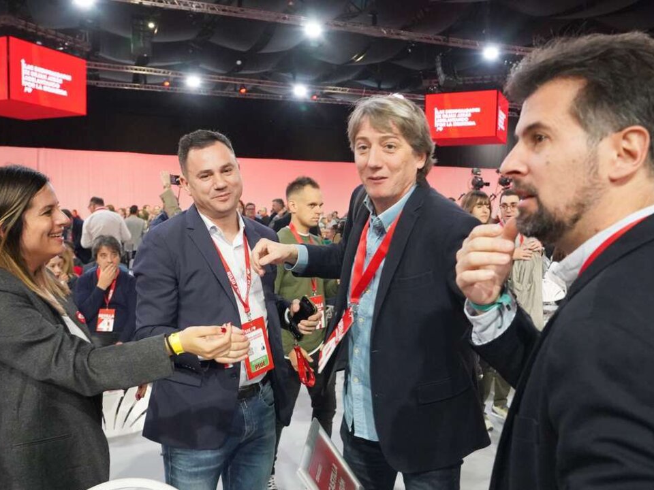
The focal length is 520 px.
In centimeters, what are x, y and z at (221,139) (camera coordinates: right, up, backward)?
(-39, 39, -190)

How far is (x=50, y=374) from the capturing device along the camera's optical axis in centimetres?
130

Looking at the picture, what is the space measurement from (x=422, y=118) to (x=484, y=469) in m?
2.55

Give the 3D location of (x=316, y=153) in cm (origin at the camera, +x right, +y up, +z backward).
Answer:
(-34, 300, -1693)

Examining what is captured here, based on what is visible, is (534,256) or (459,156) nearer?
(534,256)

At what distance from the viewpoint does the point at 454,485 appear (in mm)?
1431

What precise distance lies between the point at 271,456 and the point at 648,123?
1639 millimetres

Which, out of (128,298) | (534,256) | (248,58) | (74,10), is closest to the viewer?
(534,256)

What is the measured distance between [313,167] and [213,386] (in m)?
14.7

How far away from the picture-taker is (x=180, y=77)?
12.2m

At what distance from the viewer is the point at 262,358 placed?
5.79ft

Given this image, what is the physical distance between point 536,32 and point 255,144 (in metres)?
8.90

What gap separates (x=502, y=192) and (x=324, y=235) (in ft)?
15.1

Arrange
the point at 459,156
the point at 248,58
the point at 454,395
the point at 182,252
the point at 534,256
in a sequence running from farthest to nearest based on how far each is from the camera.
the point at 459,156 → the point at 248,58 → the point at 534,256 → the point at 182,252 → the point at 454,395

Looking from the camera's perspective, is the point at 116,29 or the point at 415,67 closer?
the point at 116,29

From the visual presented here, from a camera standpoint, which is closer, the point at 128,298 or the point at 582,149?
the point at 582,149

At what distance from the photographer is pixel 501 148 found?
18.9 meters

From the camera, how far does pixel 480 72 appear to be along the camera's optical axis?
12.5m

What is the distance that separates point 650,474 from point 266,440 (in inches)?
59.4

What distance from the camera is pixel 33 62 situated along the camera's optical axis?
25.0 feet

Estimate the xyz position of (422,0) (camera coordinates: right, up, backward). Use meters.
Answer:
(1.63, 4.20, -8.87)

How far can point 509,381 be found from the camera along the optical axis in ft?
3.42

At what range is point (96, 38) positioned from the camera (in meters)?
9.34
